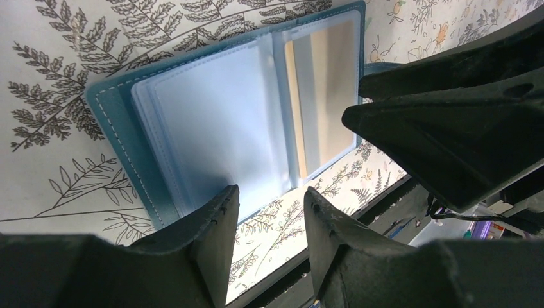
depth reading for the surface at (97, 160) = 4.2 in
estimated depth of the surface at (40, 207) = 4.0 in
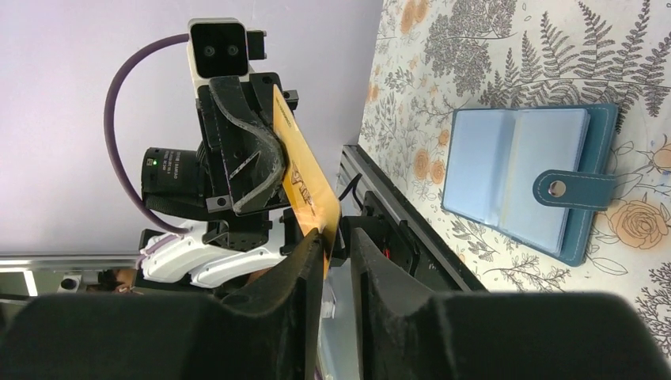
depth reading for the surface at (280, 184) = 7.5 in
estimated depth of the surface at (629, 49) = 7.8 in
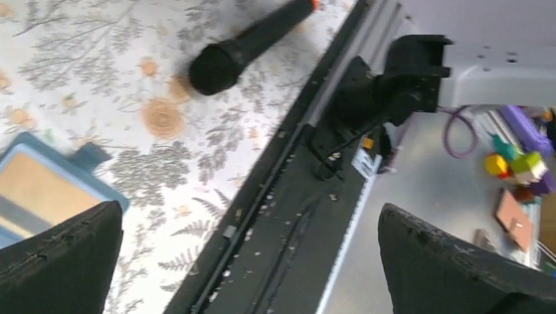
depth reading for the surface at (523, 78) = 17.8 in
estimated depth of the surface at (221, 87) = 16.9 in
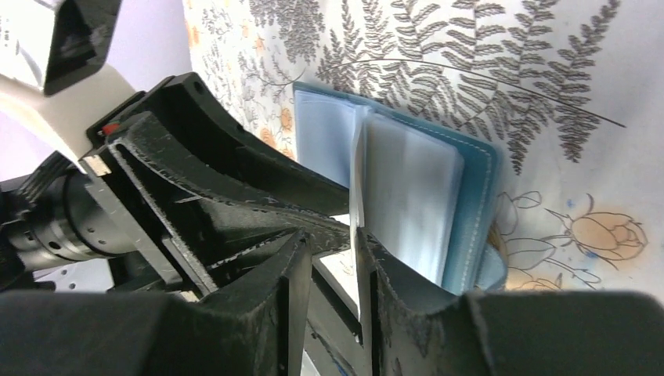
depth reading for the surface at (273, 205) = 6.6 in
estimated depth of the surface at (326, 349) = 12.7 in
